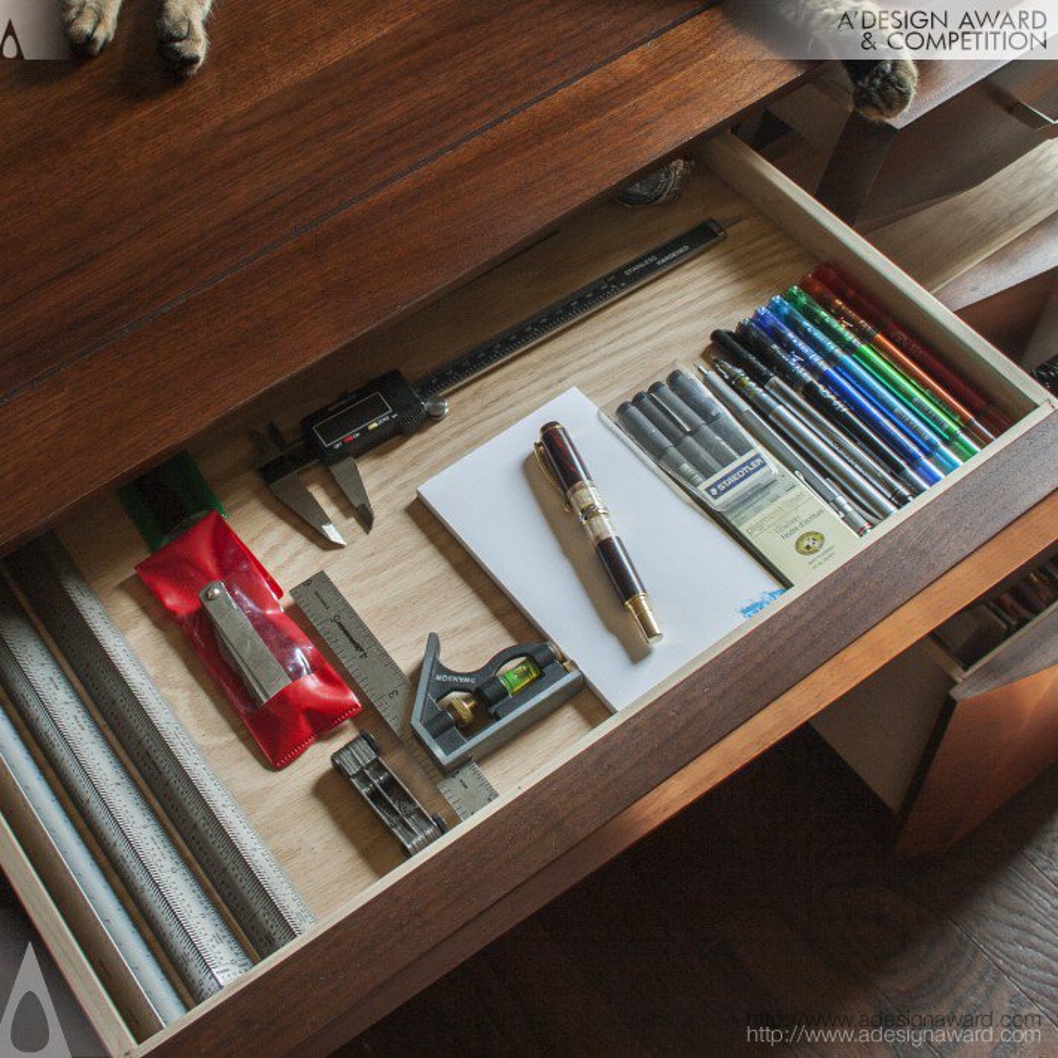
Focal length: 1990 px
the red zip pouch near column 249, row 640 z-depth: 0.929 m.
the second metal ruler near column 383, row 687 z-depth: 0.932 m.
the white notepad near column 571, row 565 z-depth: 0.957 m.
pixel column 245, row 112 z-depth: 0.995 m.
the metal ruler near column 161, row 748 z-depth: 0.913 m.
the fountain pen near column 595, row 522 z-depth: 0.952 m.
